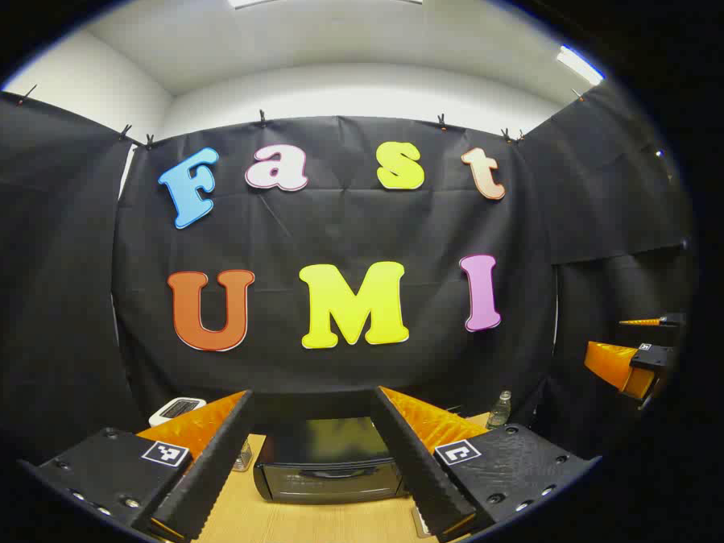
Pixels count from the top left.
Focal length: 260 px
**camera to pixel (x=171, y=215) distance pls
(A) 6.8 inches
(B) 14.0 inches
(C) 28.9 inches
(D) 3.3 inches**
(C) 28.9 inches

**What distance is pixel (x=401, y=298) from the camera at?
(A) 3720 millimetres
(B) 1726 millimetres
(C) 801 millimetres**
(C) 801 millimetres

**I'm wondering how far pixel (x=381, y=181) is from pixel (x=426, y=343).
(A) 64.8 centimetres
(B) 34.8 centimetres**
(A) 64.8 centimetres

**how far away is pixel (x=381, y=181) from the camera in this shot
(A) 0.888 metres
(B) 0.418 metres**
(A) 0.888 metres

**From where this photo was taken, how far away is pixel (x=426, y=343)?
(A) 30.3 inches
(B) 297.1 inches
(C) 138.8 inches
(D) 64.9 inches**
(A) 30.3 inches

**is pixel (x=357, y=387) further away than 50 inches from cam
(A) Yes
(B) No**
(B) No

